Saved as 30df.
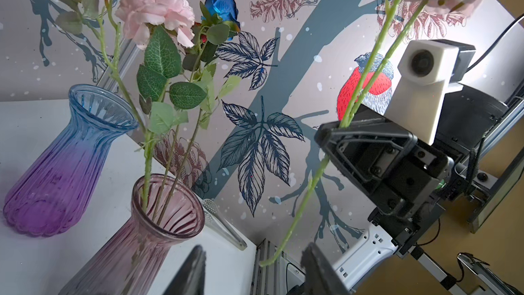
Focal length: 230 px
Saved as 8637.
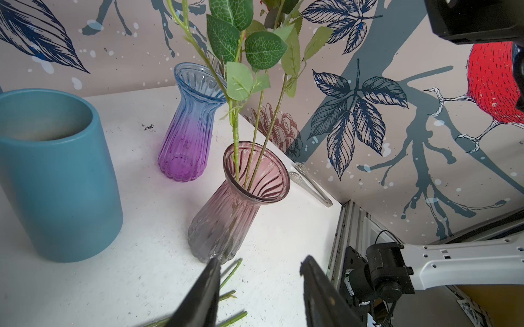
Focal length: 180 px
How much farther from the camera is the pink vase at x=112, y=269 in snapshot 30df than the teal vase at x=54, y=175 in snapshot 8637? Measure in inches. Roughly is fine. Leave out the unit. 5
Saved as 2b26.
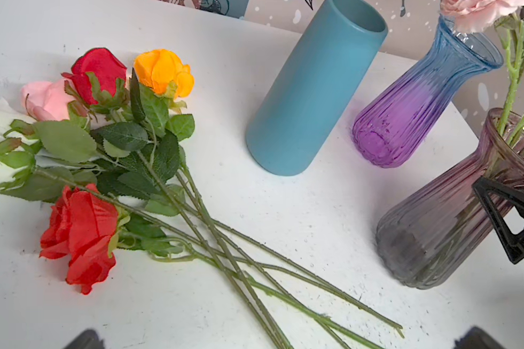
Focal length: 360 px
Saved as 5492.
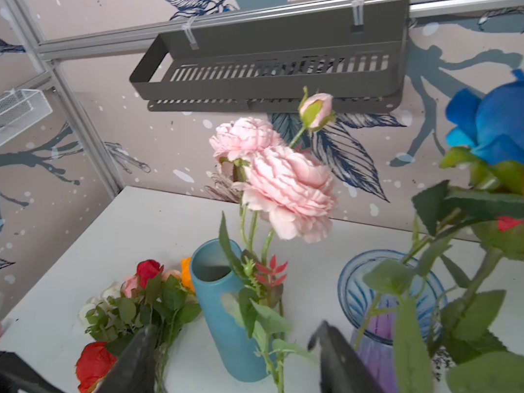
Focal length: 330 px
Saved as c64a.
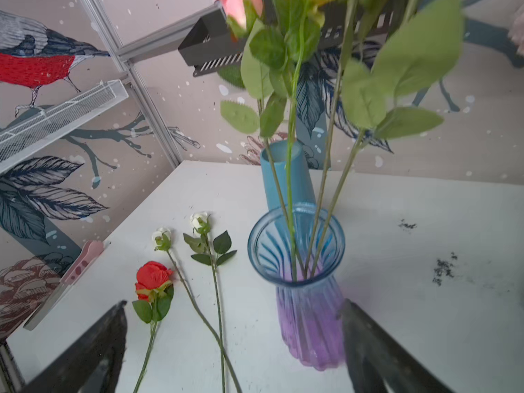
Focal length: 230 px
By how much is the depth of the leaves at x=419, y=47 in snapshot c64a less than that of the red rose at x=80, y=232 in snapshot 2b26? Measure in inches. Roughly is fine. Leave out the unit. 5
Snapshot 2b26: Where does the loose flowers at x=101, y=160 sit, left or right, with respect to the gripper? left
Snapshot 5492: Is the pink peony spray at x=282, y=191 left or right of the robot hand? right
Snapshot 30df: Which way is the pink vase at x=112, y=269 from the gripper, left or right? left
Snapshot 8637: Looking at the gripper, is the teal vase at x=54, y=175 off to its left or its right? left
